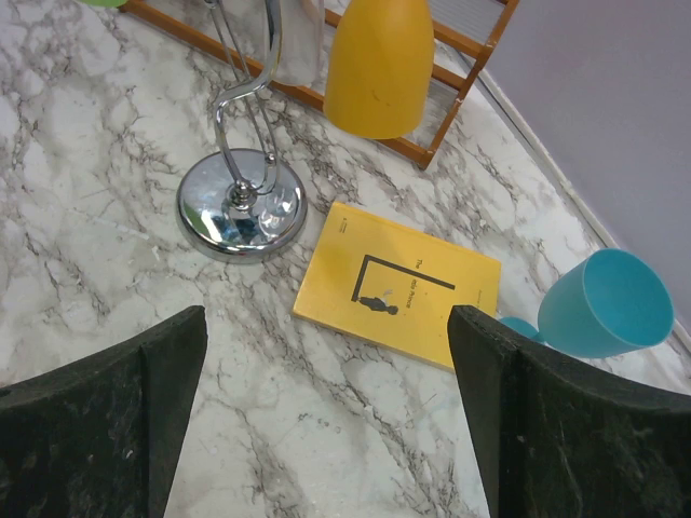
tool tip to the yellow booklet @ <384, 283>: 324 mm
